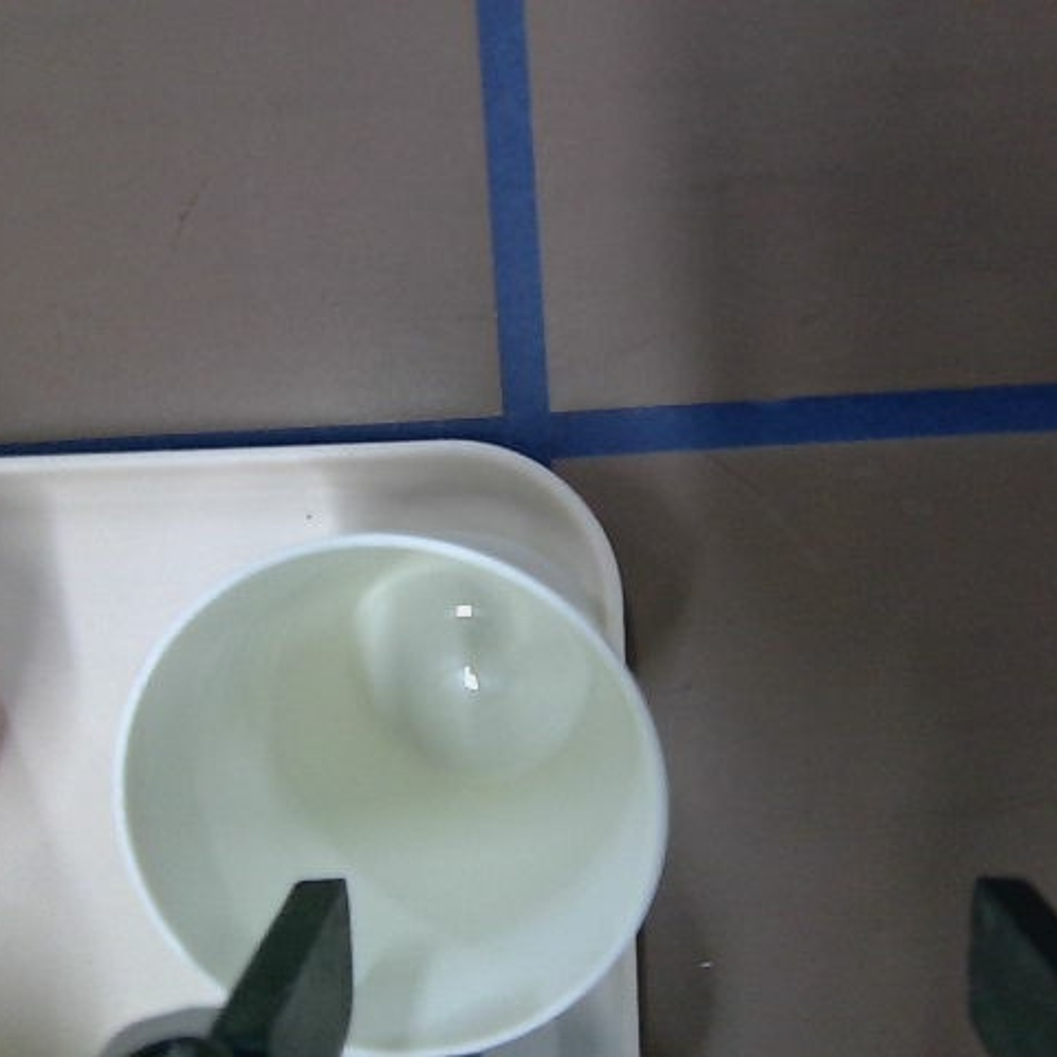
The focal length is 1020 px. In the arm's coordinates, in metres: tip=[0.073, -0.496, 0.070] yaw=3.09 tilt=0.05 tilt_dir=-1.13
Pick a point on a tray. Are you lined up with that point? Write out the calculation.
Tray: at (53, 562)
Going straight down, the gripper lands at: (656, 767)
Gap right in the picture ≈ -0.131 m
Gap up in the picture ≈ 0.049 m
Picture right, in the arm's axes = (cos(yaw), sin(yaw)) = (cos(3.09), sin(3.09)) = (-0.999, 0.052)
Picture up, in the arm's axes = (-sin(yaw), cos(yaw)) = (-0.052, -0.999)
Move = gap right * picture right + gap up * picture up = -0.131 * (-0.999, 0.052) + 0.049 * (-0.052, -0.999) = (0.128, -0.056) m
Target = tip + move = (0.073, -0.496) + (0.128, -0.056) = (0.201, -0.552) m
Length of the move = sqrt(0.128^2 + (-0.056)^2) = 0.140 m
Lined up (within 0.02 m)? 0.140 >= 0.02, so no
